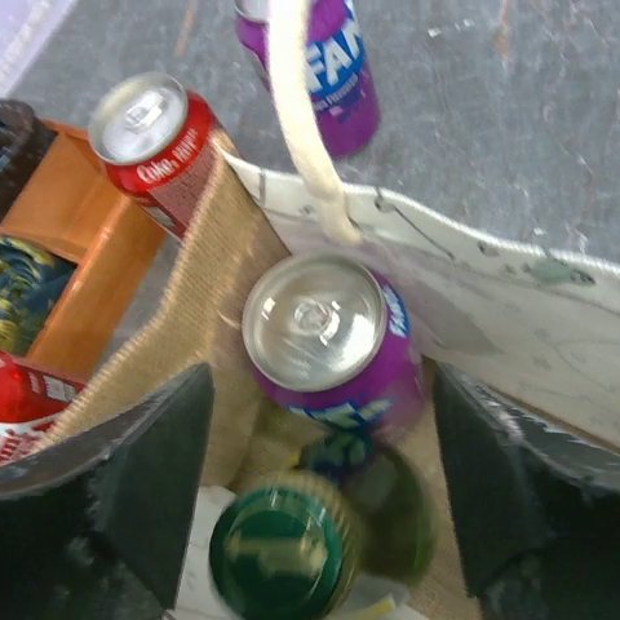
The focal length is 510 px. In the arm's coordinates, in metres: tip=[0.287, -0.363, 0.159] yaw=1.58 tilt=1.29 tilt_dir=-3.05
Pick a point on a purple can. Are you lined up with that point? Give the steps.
Purple can: pixel (335, 355)
Spot straight below the gripper: (346, 395)
Gap right in the picture ≈ -0.002 m
Gap up in the picture ≈ 0.013 m
Picture right, in the arm's axes = (cos(yaw), sin(yaw)) = (cos(1.58), sin(1.58)) = (-0.009, 1.000)
Picture up, in the arm's axes = (-sin(yaw), cos(yaw)) = (-1.000, -0.009)
Move = gap right × picture right + gap up × picture up = -0.002 × (-0.009, 1.000) + 0.013 × (-1.000, -0.009) = (-0.013, -0.002) m
Target = tip + move = (0.287, -0.363) + (-0.013, -0.002) = (0.274, -0.365) m
Distance to move = √((-0.013)² + (-0.002)²) = 0.013 m
Lined up (within 0.02 m)? 0.013 < 0.02, so yes
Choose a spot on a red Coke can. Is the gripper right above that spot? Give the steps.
Red Coke can: pixel (150, 125)
Spot straight below the gripper: (346, 395)
Gap right in the picture ≈ -0.094 m
Gap up in the picture ≈ 0.140 m
Picture right, in the arm's axes = (cos(yaw), sin(yaw)) = (cos(1.58), sin(1.58)) = (-0.009, 1.000)
Picture up, in the arm's axes = (-sin(yaw), cos(yaw)) = (-1.000, -0.009)
Move = gap right × picture right + gap up × picture up = -0.094 × (-0.009, 1.000) + 0.140 × (-1.000, -0.009) = (-0.139, -0.095) m
Target = tip + move = (0.287, -0.363) + (-0.139, -0.095) = (0.148, -0.458) m
Distance to move = √((-0.139)² + (-0.095)²) = 0.168 m
Lined up (within 0.02 m)? 0.168 ≥ 0.02, so no
